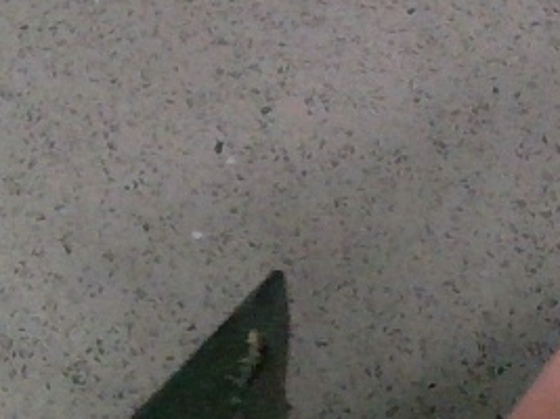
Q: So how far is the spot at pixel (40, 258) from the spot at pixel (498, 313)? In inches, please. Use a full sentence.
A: As the crow flies, the spot at pixel (40, 258) to the spot at pixel (498, 313) is 5.5 inches.
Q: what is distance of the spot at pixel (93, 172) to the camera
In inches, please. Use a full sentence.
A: The spot at pixel (93, 172) lies at roughly 11.0 inches from the camera.
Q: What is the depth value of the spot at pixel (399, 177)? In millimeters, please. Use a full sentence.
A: The spot at pixel (399, 177) appears at a camera distance of 261 millimeters.
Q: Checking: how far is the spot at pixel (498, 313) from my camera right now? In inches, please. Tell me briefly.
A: The spot at pixel (498, 313) sits 9.5 inches from the camera.
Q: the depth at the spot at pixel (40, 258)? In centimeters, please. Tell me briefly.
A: The depth of the spot at pixel (40, 258) is 27.0 centimeters.
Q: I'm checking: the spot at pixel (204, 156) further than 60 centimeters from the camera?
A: No
